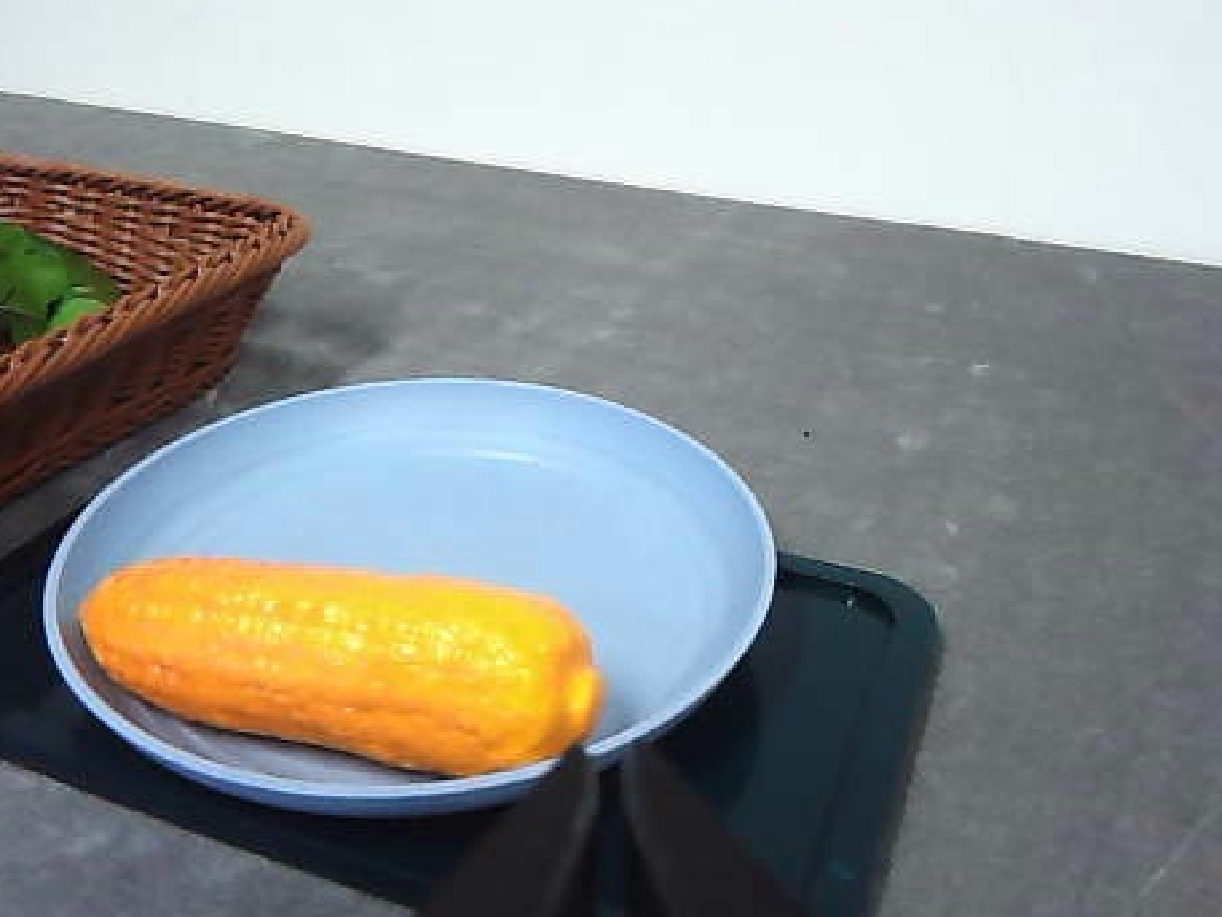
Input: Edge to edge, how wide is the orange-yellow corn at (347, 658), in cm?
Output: 4.4 centimeters.
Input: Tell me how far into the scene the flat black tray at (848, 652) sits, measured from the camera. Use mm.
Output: 351 millimeters.
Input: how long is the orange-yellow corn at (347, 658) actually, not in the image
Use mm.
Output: 129 millimeters.
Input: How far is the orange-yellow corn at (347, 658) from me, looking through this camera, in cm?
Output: 27.7 centimeters.
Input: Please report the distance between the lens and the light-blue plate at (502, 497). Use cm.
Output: 40.6 centimeters.
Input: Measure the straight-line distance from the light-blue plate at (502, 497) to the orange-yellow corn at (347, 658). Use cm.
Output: 13.6 centimeters.
